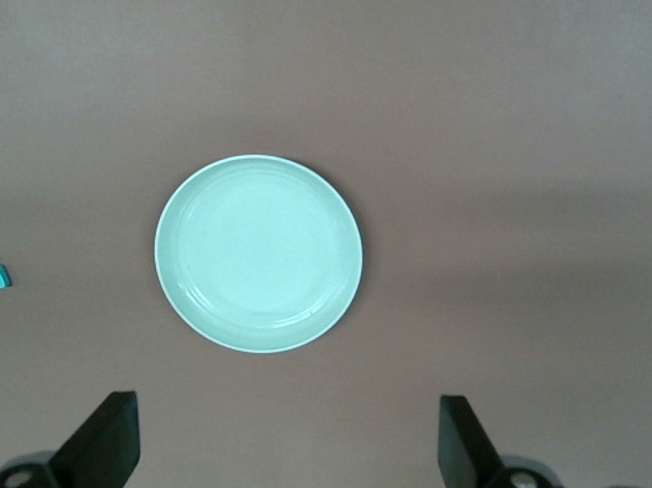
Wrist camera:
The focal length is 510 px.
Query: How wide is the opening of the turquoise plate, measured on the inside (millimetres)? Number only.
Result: 189
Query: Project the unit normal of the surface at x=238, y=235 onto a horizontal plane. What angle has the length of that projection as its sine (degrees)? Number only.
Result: 1
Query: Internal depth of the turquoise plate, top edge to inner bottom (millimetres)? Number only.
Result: 19
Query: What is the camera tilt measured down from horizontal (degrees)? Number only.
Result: 74
